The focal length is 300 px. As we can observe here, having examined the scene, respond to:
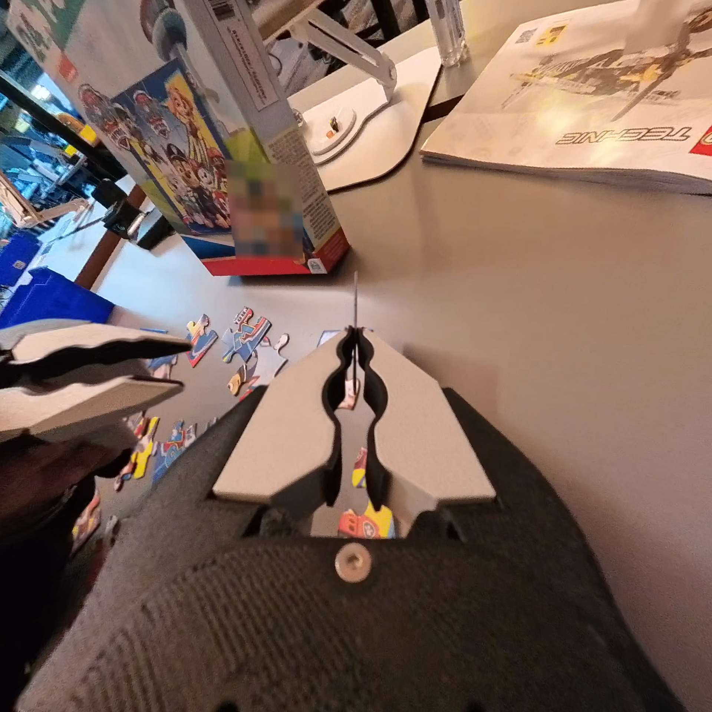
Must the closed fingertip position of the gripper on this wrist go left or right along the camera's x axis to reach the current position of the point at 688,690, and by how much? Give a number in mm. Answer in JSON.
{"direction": "right", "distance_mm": 102}

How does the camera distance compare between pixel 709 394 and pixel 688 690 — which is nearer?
pixel 688 690

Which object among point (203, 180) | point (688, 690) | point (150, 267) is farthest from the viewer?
point (150, 267)

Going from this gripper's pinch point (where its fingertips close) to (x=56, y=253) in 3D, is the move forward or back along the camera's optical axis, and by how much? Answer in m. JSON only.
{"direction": "forward", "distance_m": 0.921}

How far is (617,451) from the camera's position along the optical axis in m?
0.120

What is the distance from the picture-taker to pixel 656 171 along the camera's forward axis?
0.142 metres

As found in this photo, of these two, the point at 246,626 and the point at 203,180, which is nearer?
the point at 246,626

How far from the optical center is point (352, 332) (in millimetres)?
128

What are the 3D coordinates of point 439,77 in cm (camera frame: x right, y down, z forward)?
(7.9, -26.3, 28.2)

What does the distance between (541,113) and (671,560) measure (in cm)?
24.9

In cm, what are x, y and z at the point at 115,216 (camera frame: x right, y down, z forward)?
(-50.1, -29.2, 62.4)

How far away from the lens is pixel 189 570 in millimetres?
49

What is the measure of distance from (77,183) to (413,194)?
555.5 cm

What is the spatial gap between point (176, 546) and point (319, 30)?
12.52 inches

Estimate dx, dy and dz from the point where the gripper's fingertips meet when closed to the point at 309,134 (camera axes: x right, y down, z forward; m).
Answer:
(-0.057, -0.256, 0.211)

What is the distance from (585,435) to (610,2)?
300 mm

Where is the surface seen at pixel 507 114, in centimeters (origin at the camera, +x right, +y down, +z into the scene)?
(10.8, -17.1, 21.2)

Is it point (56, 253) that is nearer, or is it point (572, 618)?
point (572, 618)

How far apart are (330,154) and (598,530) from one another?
0.372 m

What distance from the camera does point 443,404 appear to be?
8.8 cm

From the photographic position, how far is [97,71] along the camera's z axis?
0.199m

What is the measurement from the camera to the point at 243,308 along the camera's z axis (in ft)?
1.023

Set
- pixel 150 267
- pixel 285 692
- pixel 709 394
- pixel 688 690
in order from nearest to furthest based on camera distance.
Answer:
pixel 285 692 → pixel 688 690 → pixel 709 394 → pixel 150 267

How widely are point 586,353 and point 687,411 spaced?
0.038 meters

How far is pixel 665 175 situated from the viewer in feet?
0.465

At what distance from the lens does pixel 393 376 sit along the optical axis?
9.9 cm

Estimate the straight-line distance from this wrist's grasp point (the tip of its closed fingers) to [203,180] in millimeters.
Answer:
186
